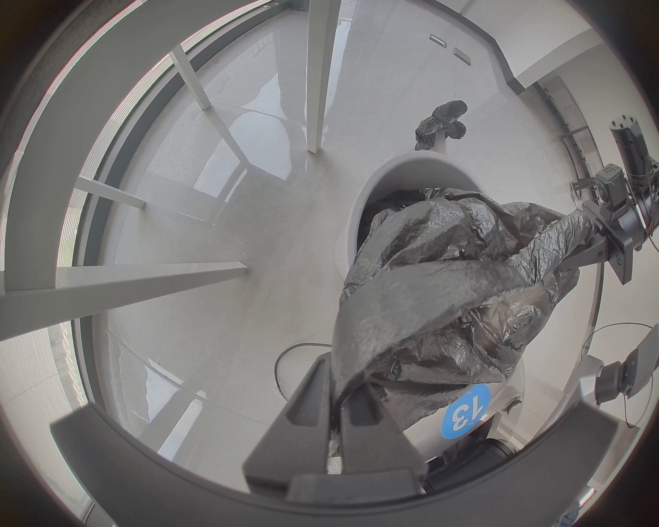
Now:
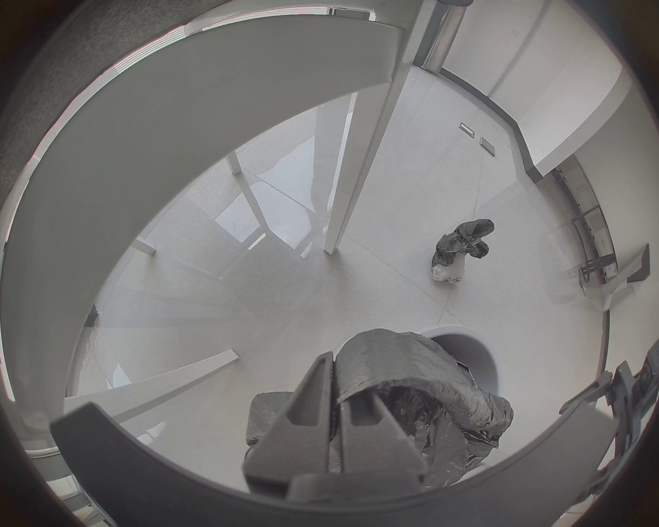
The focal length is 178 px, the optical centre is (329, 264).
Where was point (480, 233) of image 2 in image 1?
[454, 114]
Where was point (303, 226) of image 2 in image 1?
[280, 135]
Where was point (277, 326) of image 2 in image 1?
[278, 227]
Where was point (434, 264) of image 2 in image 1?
[416, 151]
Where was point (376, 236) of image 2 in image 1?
[355, 133]
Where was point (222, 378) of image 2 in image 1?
[236, 294]
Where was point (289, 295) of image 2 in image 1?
[283, 196]
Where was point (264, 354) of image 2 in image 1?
[270, 257]
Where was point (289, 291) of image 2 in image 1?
[282, 193]
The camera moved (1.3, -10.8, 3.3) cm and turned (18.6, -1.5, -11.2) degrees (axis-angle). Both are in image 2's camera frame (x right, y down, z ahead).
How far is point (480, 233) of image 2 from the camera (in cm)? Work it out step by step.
Match in image 1: (454, 114)
Lens distortion: too large to triangulate
Depth by eye ~ 30.9 cm
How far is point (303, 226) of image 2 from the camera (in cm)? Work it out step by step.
Match in image 1: (280, 135)
Lens distortion: too large to triangulate
Depth by eye ~ 42.8 cm
